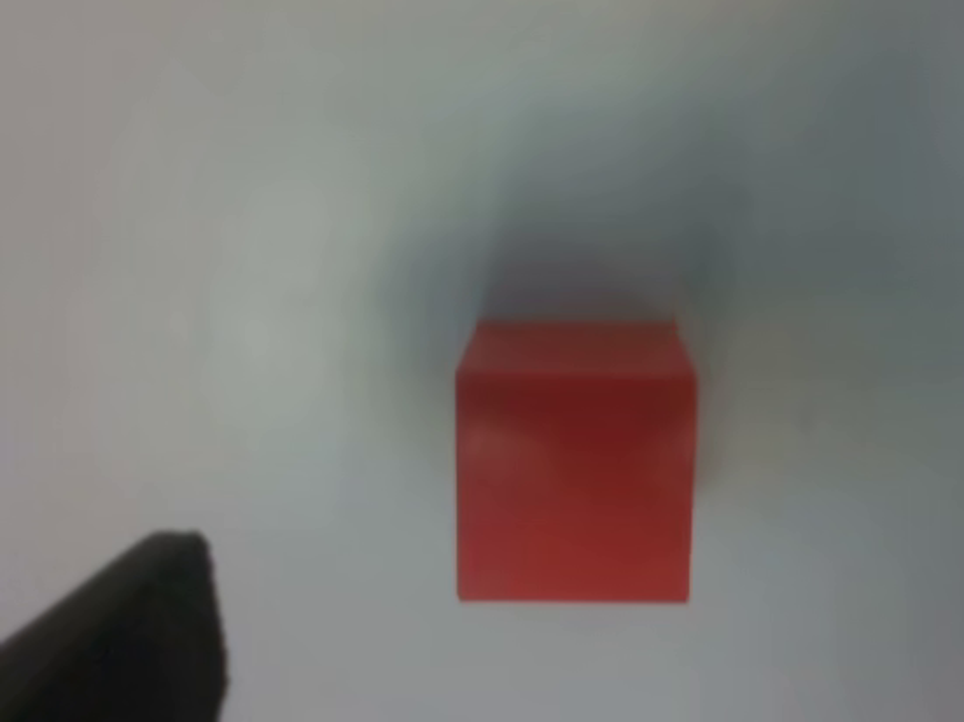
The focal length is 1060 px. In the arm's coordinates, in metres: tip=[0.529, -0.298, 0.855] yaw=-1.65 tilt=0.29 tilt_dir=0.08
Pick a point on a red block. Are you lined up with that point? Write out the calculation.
Red block: pixel (572, 411)
Spot straight below the gripper: (583, 452)
Gap right in the image ≈ -0.002 m
Gap up in the image ≈ 0.007 m
Image right, in the arm's axes = (cos(yaw), sin(yaw)) = (cos(-1.65), sin(-1.65)) = (-0.079, -0.997)
Image up, in the arm's axes = (-sin(yaw), cos(yaw)) = (0.997, -0.079)
Move = gap right × image right + gap up × image up = -0.002 × (-0.079, -0.997) + 0.007 × (0.997, -0.079) = (0.007, 0.001) m
New position = tip + move = (0.529, -0.298) + (0.007, 0.001) = (0.536, -0.297) m
Distance to move = √(0.007² + 0.001²) = 0.007 m
Lined up (within 0.02 m)? 0.007 < 0.02, so yes
